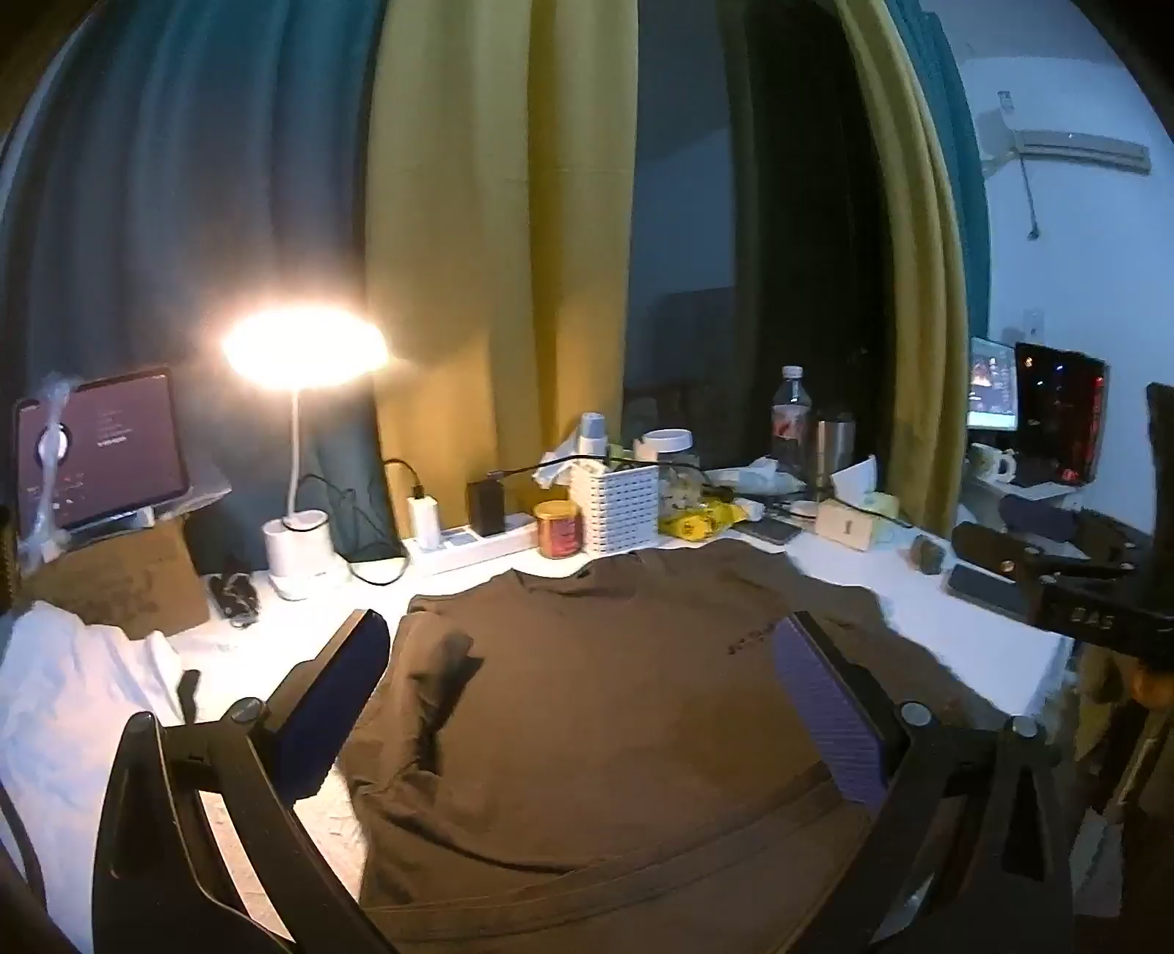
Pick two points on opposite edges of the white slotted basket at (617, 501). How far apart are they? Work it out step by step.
Physical size: about 10.1 cm
Edges: (579, 507), (657, 507)
Apparent size = 657 - 579 = 78 px
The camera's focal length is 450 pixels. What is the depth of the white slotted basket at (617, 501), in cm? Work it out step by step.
Depth = focal length * physical size / apparent size = 450 * 10.1 / 78 = 58.3 cm
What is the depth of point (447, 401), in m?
0.524
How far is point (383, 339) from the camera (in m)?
0.469
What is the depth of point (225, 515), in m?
0.439
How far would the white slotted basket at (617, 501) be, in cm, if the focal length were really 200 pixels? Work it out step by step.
Depth = focal length * physical size / apparent size = 200 * 10.1 / 78 = 25.9 cm
